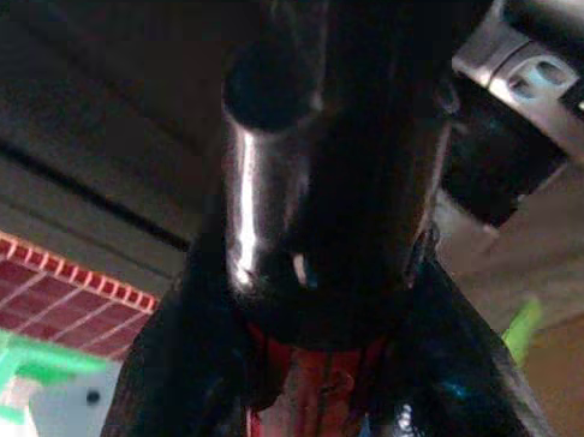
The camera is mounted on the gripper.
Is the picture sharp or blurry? It's rather blurry and dark, especially around the edges.
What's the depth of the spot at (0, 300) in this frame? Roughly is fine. Looks like 56 cm.
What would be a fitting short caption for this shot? Shiny black object in a dim, blurry close-up
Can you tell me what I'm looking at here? A dim close-up of a glossy black, rounded object with something red beneath it, dark shapes on both sides, and a red grid-like item and something bright green at the lower left.
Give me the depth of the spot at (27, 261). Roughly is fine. Around 52 cm.
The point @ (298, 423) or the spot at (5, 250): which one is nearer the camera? the point @ (298, 423)
